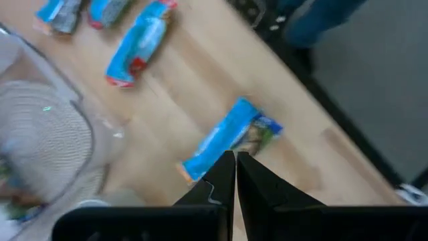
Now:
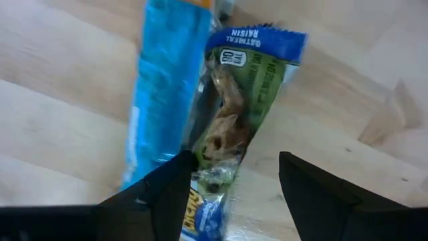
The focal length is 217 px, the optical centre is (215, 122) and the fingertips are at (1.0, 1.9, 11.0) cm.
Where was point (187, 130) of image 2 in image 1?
[233, 143]
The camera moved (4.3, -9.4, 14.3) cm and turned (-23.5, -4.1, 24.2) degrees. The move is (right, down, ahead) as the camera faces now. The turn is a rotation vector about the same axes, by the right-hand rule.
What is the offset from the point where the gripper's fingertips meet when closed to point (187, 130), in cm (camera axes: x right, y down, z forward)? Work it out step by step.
In image 1: (233, 143)
Lens distortion: small
Without the rotation = (233, 143) rotated by (23.5, 4.1, -24.2) degrees = (238, 41)
Disparity in y = 41 - 130 = -89 px
Pixels from centre = 41 - 122 = -81 px
Depth = (focal length · move down - pixels from centre · move ahead) / disparity = (217 · (-9.4) - (-81) · 14.3) / (-89) = (-2039.8 - (-1158.3)) / (-89) = -881.5 / (-89) = 9.9 cm
Right of the camera = (x - centre x) · depth / focal length = (187 - 215) · 9.9 / 217 = -1.3 cm
Down from the camera = (y - centre y) · depth / focal length = (130 - 122) · 9.9 / 217 = 0.4 cm
Offset = (right, down, depth) - fingertips = (-1.3, 0.4, 9.9) - (1.0, 1.9, 11.0) = (-2.3, -1.5, -1.1) cm
Between the fingers? no
